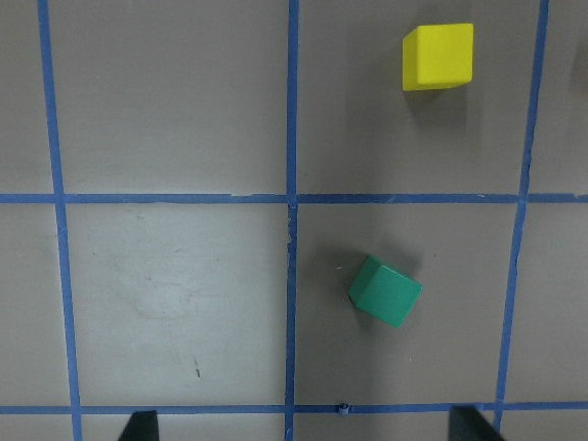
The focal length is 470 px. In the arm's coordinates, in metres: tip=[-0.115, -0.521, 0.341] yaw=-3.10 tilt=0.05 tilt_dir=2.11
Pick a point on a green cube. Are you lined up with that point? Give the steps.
Green cube: pixel (384, 292)
Where the gripper would land: (269, 252)
Error right in the picture ≈ 0.109 m
Error up in the picture ≈ -0.034 m
Picture right, in the arm's axes = (cos(yaw), sin(yaw)) = (cos(-3.10), sin(-3.10)) = (-0.999, -0.042)
Picture up, in the arm's axes = (-sin(yaw), cos(yaw)) = (0.042, -0.999)
Move = error right * picture right + error up * picture up = 0.109 * (-0.999, -0.042) + (-0.034) * (0.042, -0.999) = (-0.110, 0.029) m
Goal = tip + move = (-0.115, -0.521) + (-0.110, 0.029) = (-0.225, -0.492) m
Length of the move = sqrt((-0.110)^2 + 0.029^2) = 0.114 m
Lined up (within 0.02 m)? 0.114 >= 0.02, so no
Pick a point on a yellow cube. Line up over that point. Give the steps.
Yellow cube: pixel (436, 51)
Where the gripper would land: (269, 252)
Error right in the picture ≈ 0.150 m
Error up in the picture ≈ 0.186 m
Picture right, in the arm's axes = (cos(yaw), sin(yaw)) = (cos(-3.10), sin(-3.10)) = (-0.999, -0.042)
Picture up, in the arm's axes = (-sin(yaw), cos(yaw)) = (0.042, -0.999)
Move = error right * picture right + error up * picture up = 0.150 * (-0.999, -0.042) + 0.186 * (0.042, -0.999) = (-0.142, -0.192) m
Goal = tip + move = (-0.115, -0.521) + (-0.142, -0.192) = (-0.257, -0.713) m
Length of the move = sqrt((-0.142)^2 + (-0.192)^2) = 0.239 m
Lined up to begin with (within 0.02 m)? 0.239 >= 0.02, so no
